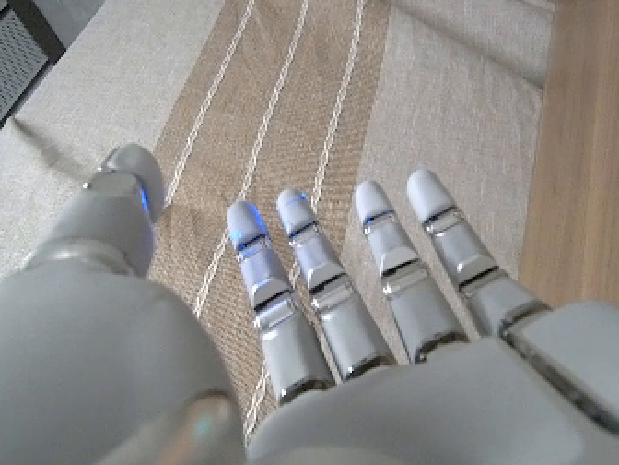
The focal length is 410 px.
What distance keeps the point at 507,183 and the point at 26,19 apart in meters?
1.624

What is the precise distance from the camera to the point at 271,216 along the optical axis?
59.7 centimetres

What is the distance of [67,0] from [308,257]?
165.9cm

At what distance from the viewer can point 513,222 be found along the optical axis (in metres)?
0.563

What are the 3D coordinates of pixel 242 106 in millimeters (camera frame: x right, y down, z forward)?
(-109, -189, 695)

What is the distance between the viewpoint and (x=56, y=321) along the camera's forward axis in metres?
0.053

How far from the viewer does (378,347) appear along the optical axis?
10.6 centimetres

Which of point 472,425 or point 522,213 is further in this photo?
point 522,213

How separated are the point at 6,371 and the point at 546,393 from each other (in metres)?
0.073

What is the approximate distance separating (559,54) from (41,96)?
2.771ft

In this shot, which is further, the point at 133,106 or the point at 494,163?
the point at 133,106

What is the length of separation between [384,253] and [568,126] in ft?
1.556

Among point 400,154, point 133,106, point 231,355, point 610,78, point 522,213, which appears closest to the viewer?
point 610,78

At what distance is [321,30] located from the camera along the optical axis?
29.92 inches

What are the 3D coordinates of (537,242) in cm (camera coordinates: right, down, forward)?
(27.5, 1.2, 48.7)

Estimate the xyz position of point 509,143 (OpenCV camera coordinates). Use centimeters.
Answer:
(30.3, -12.3, 62.1)

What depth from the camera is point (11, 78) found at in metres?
1.452

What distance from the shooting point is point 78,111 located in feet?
2.339

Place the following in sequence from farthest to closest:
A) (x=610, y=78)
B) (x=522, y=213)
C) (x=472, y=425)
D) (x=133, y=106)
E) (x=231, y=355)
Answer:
(x=133, y=106)
(x=522, y=213)
(x=231, y=355)
(x=610, y=78)
(x=472, y=425)

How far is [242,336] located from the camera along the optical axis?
510 mm

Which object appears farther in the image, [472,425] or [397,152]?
[397,152]

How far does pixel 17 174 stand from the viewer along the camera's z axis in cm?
64.1

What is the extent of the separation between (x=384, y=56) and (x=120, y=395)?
0.741 metres
